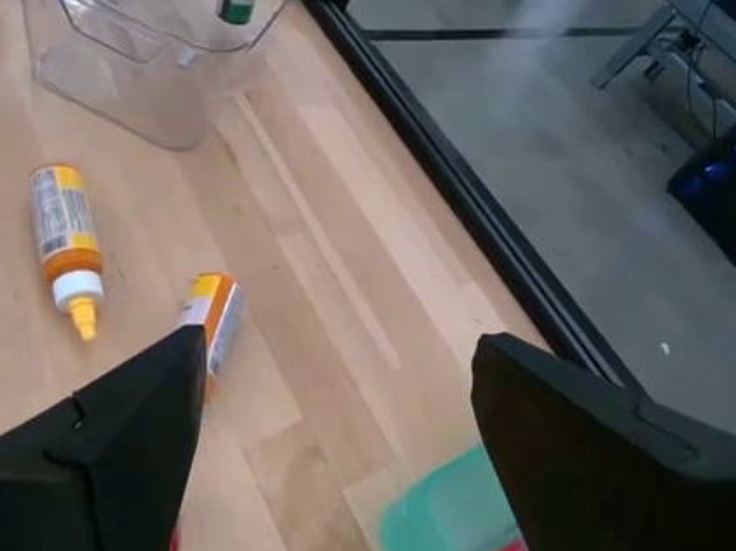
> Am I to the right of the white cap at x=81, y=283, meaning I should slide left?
yes
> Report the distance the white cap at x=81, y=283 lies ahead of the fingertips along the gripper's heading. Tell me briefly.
8 inches more.
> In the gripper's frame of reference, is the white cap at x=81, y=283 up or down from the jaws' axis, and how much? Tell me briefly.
It's 3 inches down in the gripper's frame.
